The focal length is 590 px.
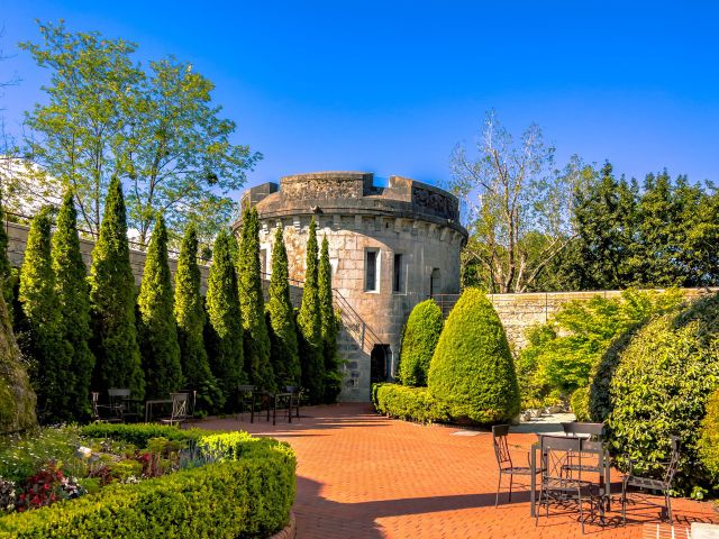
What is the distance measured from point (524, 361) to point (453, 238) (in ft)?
21.9

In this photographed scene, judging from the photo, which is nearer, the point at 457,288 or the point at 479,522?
the point at 479,522

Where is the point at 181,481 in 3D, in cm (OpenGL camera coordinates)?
(-149, -178, -496)

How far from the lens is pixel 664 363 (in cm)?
786

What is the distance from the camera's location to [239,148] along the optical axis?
27.4m

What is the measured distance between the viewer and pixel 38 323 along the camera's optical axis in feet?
38.2

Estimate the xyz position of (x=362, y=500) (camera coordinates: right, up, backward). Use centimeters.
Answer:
(4, -291, -746)

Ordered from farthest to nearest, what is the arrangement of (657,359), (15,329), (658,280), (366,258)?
(658,280), (366,258), (15,329), (657,359)

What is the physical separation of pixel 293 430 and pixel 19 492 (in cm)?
917

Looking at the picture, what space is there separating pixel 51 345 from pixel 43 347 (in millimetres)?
150

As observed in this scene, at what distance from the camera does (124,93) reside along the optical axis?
24.0 metres

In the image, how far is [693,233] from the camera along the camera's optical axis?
2509 cm

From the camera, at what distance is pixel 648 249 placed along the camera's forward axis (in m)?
26.6

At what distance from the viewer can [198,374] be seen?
15555 mm

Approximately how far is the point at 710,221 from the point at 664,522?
2256 centimetres

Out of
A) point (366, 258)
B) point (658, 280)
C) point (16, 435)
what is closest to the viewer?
point (16, 435)

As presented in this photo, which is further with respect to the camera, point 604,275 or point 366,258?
point 604,275

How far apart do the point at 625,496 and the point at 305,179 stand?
56.2 ft

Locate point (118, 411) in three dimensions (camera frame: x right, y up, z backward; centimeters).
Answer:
(-512, -302, -1259)

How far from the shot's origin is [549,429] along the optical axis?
1515cm

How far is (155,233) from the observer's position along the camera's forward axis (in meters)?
14.8

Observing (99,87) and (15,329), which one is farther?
(99,87)

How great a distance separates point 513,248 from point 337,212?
12574mm
